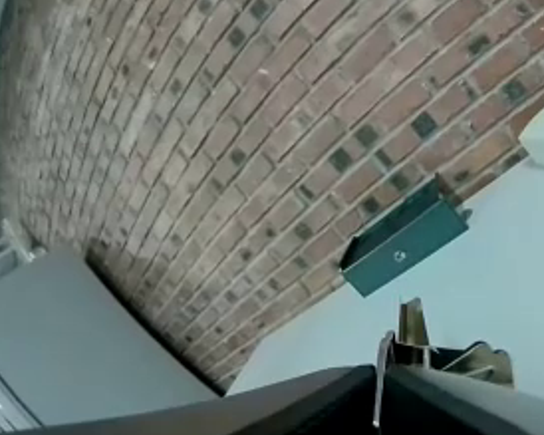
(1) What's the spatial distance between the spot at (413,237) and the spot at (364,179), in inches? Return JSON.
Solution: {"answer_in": 8}
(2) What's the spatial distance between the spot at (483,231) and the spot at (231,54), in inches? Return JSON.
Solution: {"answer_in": 25}
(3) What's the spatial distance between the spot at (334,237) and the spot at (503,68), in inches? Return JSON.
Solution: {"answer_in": 20}
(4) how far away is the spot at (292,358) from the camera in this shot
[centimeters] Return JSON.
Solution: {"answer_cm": 61}
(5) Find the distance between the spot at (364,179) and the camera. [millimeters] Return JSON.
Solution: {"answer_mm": 607}
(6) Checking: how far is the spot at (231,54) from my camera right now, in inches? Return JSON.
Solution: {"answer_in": 25}
